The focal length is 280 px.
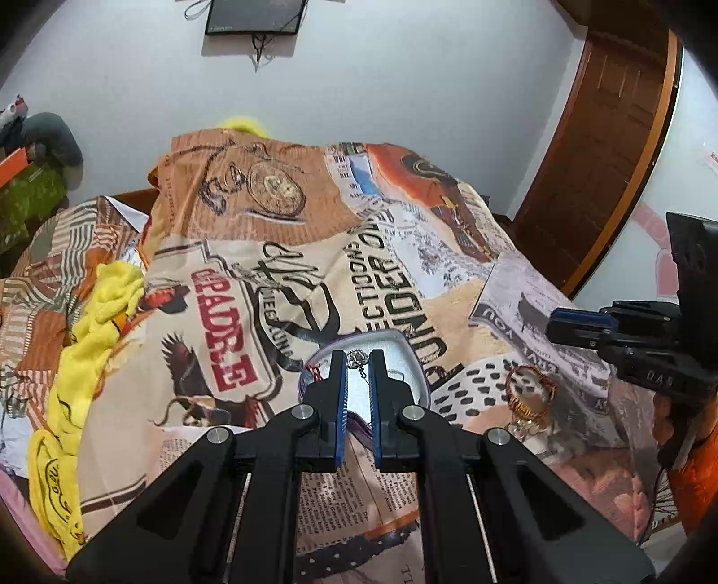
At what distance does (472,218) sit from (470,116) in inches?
48.30

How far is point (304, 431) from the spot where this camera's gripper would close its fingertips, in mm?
60

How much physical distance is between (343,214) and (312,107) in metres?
0.93

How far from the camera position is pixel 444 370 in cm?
23.9

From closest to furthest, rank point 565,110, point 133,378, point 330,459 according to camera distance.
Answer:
point 330,459, point 133,378, point 565,110

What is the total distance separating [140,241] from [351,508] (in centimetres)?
58.3

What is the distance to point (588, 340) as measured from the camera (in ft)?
0.44

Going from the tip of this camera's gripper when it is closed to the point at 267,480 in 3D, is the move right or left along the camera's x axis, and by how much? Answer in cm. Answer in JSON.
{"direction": "left", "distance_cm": 2.2}

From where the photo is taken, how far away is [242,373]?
212 millimetres

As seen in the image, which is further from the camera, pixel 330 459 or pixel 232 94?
pixel 232 94

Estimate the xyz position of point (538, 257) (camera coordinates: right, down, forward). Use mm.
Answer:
(1384, -251, 1810)

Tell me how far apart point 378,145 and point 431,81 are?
87.0 centimetres

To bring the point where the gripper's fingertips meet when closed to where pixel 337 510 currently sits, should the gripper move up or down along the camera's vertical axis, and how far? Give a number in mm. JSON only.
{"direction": "down", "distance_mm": 116}

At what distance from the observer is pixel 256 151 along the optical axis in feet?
1.63

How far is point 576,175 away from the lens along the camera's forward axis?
1375 millimetres

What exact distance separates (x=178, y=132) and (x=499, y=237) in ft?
4.47

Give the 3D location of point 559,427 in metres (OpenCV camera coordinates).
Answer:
(0.179, 0.124, 0.176)

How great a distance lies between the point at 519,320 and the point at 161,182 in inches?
23.84

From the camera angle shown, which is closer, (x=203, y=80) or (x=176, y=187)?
(x=176, y=187)

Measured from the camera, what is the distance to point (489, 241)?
55.0cm

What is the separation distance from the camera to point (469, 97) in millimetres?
1246

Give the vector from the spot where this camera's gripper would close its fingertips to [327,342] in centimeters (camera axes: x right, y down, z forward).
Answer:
(-3.0, 1.5, 12.5)

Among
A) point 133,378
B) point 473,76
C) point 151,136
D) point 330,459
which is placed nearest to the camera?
point 330,459

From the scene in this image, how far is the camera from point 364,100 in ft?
3.76

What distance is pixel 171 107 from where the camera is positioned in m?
0.82

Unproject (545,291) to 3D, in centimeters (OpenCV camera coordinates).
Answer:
(30.5, 0.3, 37.9)

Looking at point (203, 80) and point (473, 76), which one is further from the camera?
point (473, 76)
